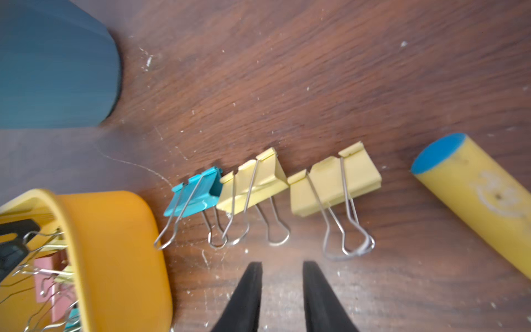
If a scanner moves across this frame right to left, which of the half-hidden yellow clip near [341, 178] or the yellow binder clip near [259, 181] gets scanned earlier?
=> the half-hidden yellow clip
Passing an item from the spot of the yellow binder clip near [259, 181] to the spot of the half-hidden yellow clip near [341, 178], which image direction does it move: right or left?
=> right
